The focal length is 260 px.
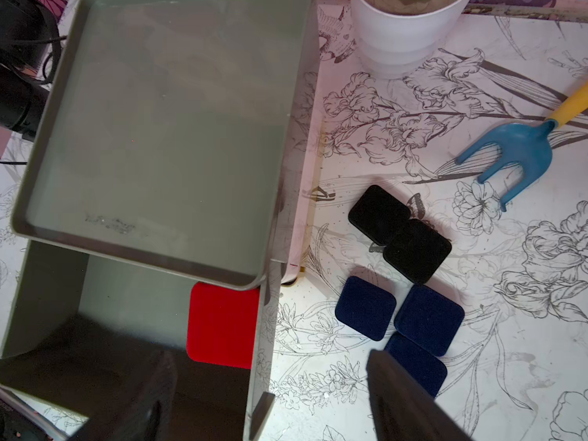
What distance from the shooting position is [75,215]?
0.18m

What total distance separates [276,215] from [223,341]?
0.09 m

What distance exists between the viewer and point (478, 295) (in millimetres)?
324

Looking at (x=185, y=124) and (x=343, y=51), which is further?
(x=343, y=51)

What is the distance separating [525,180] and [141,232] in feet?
1.33

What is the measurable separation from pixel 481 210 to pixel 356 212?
146 millimetres

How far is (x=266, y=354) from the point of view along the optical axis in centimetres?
17.6

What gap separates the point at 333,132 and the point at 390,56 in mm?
105

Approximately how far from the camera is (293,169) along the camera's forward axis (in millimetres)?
182

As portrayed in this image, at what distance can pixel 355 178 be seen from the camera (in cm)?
36.6

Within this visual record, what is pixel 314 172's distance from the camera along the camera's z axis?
1.231ft

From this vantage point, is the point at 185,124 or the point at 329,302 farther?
the point at 329,302

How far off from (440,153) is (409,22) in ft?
0.49

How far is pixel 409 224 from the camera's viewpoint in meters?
0.32

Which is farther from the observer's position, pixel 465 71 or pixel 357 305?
pixel 465 71

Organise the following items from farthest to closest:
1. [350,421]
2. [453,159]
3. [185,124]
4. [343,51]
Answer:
1. [343,51]
2. [453,159]
3. [350,421]
4. [185,124]

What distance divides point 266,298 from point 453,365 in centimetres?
27.0

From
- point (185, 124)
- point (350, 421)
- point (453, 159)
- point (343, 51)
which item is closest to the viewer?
point (185, 124)

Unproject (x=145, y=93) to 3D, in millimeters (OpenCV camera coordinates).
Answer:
(-111, -88, 186)

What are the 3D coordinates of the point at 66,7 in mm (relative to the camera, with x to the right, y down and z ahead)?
(-533, -464, 562)

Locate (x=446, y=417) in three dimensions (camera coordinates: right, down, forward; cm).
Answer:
(3.8, 4.6, 7.1)

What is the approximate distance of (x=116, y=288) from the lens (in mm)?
230

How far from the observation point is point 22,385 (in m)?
0.17
